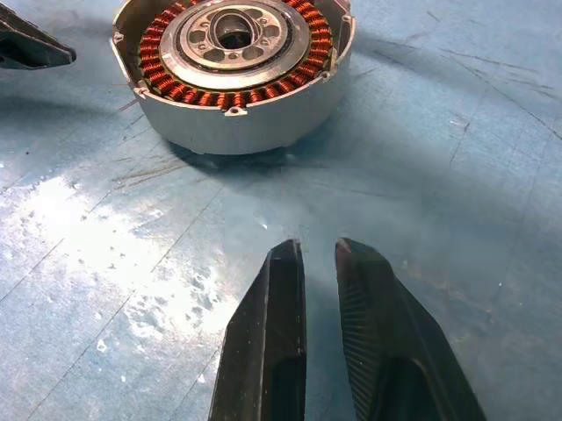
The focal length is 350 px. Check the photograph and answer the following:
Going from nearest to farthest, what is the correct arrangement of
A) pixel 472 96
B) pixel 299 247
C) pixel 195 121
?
pixel 299 247, pixel 195 121, pixel 472 96

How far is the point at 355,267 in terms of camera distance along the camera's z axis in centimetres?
7.9

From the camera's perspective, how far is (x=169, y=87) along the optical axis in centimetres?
13.0

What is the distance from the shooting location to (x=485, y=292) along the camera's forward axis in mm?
111

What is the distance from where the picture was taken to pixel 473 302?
10.9cm

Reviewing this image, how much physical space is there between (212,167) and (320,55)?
6.0 centimetres

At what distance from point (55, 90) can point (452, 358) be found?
182mm

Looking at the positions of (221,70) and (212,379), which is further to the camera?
(221,70)

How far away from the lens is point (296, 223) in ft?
0.411

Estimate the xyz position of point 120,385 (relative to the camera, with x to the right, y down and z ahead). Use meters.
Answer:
(-0.046, 0.052, 0.101)

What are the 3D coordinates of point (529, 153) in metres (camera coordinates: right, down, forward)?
(0.102, -0.023, 0.136)

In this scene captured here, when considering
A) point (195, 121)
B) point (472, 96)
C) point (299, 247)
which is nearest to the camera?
point (299, 247)

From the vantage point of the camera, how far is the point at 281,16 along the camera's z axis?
0.137 metres

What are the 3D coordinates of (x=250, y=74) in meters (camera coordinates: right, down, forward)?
(-0.010, -0.051, 0.128)

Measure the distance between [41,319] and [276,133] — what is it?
10.1 centimetres

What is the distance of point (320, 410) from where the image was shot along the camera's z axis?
9.6cm

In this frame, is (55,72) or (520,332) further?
(55,72)

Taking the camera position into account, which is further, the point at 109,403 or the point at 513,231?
the point at 513,231

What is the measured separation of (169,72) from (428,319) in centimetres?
12.2

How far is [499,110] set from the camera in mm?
147

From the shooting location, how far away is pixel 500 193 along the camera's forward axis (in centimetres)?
12.8

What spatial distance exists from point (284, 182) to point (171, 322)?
63 mm

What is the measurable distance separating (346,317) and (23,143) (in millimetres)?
146
